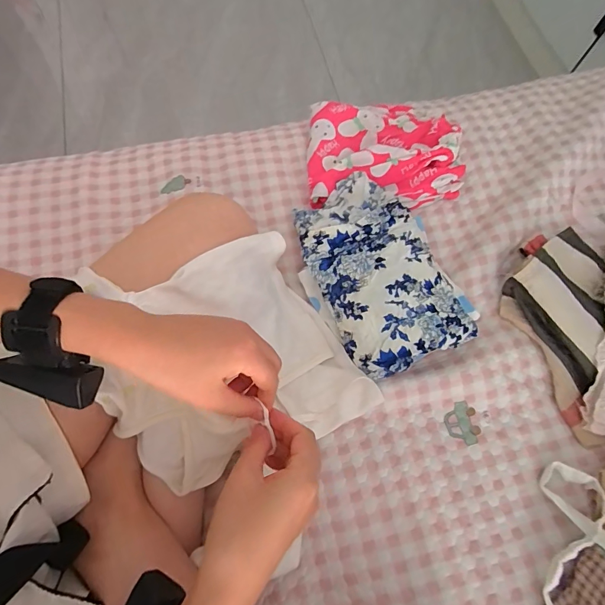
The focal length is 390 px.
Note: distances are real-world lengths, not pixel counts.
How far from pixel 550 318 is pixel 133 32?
142.8 cm

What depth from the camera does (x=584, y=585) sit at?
36.6cm

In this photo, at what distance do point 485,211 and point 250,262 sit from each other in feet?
1.13

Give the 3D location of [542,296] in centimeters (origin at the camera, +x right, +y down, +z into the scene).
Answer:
(27.5, -0.7, 44.5)

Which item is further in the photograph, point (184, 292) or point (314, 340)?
point (314, 340)

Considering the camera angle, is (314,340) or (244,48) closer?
(314,340)

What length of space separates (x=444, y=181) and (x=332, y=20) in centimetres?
122.9

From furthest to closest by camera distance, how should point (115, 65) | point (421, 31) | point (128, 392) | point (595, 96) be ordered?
1. point (421, 31)
2. point (115, 65)
3. point (595, 96)
4. point (128, 392)

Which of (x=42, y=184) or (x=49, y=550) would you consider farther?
(x=42, y=184)

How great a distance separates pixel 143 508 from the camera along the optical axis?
0.36m

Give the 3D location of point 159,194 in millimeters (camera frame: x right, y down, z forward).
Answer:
(-194, -147, 530)

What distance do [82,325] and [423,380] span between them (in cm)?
34.1

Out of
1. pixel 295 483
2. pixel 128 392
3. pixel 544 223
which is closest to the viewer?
pixel 295 483

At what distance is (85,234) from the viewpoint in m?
0.50

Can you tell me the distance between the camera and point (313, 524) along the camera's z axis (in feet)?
1.33

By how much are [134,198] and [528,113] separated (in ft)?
1.98

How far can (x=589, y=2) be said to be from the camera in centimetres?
129.7

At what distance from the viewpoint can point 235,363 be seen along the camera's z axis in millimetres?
286

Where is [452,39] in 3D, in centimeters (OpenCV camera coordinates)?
(57.1, -100.3, 148.2)

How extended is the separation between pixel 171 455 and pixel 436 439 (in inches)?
11.15

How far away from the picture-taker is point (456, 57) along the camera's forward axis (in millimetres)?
1454

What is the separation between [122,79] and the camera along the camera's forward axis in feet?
3.94

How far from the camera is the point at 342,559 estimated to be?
0.40 meters
